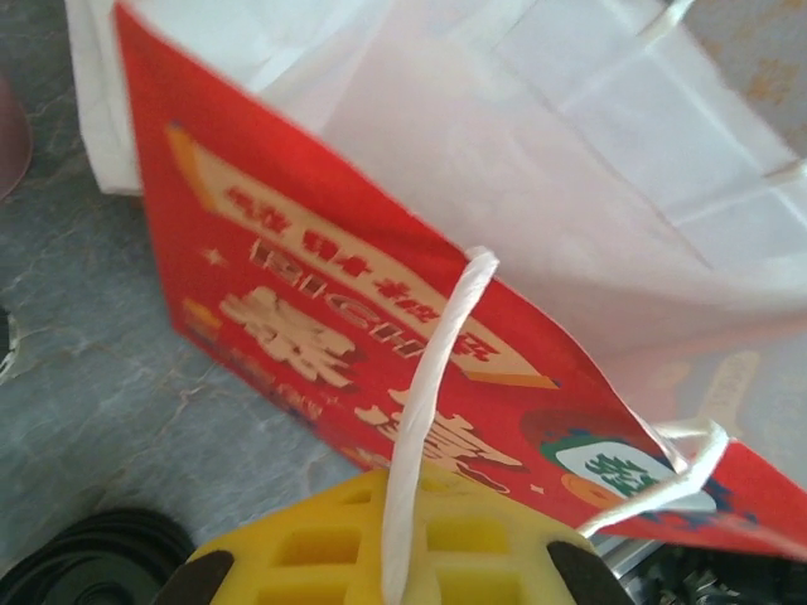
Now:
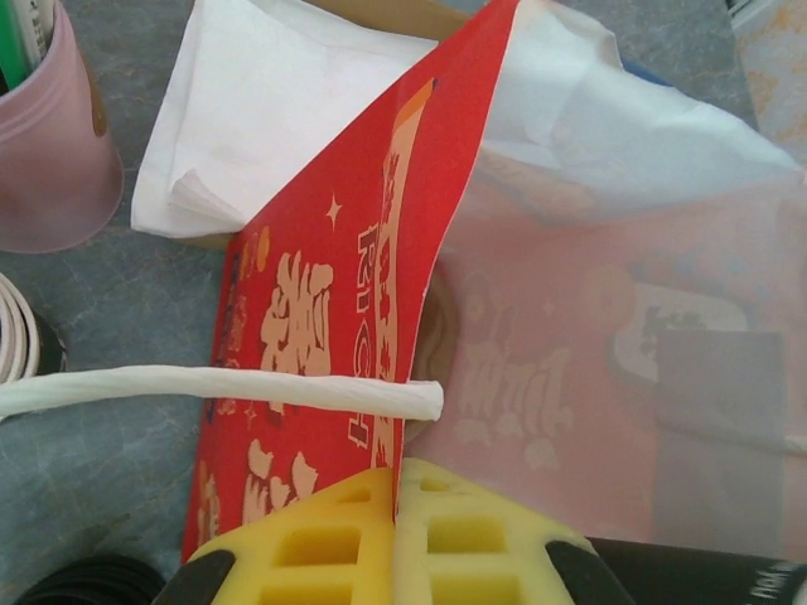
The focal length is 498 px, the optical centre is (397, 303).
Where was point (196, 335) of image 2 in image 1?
[152, 279]
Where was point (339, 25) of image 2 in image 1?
out of view
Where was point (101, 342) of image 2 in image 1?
[49, 302]
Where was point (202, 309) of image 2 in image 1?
[151, 251]
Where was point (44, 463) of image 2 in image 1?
[18, 435]
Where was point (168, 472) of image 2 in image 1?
[154, 420]
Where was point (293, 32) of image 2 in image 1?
out of view
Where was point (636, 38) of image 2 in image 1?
out of view
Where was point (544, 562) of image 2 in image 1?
on the gripper
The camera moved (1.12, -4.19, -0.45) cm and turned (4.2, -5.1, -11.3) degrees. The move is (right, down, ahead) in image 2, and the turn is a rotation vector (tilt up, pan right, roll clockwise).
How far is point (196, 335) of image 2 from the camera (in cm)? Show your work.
In image 1: (152, 279)
Lens distortion: small
With the camera's turn undone = (152, 279) rotated by (-4.2, 5.1, 11.3) degrees = (211, 274)
Disparity in y = 274 - 335 = -61 px
Pixels from centre = 274 - 303 = -29 px
Depth = (focal length · move down - pixels from centre · move ahead) / disparity = (498 · (-4.19) - (-29) · (-0.45)) / (-61) = (-2086.62 - 13.05) / (-61) = -2099.67 / (-61) = 34.4 cm
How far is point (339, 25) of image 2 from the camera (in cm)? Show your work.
In image 1: out of view, so can't triangulate
Estimated depth ≈ 39.9 cm
